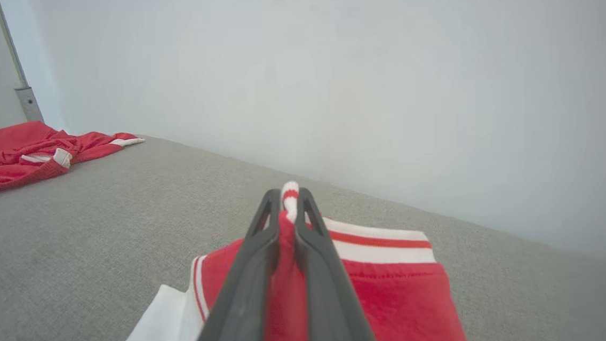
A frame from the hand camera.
Depth to the spot at pixel (486, 105), please. Answer: 16.0 inches
Find the depth of the spot at pixel (318, 67). Answer: 19.5 inches
What's the camera's distance to the spot at pixel (29, 86)? Answer: 32.4 inches
Is the spot at pixel (531, 310) further back in the scene than the spot at pixel (191, 46)? Answer: No
From this vantage point, how far off is the spot at pixel (401, 46)? Answer: 16.9 inches
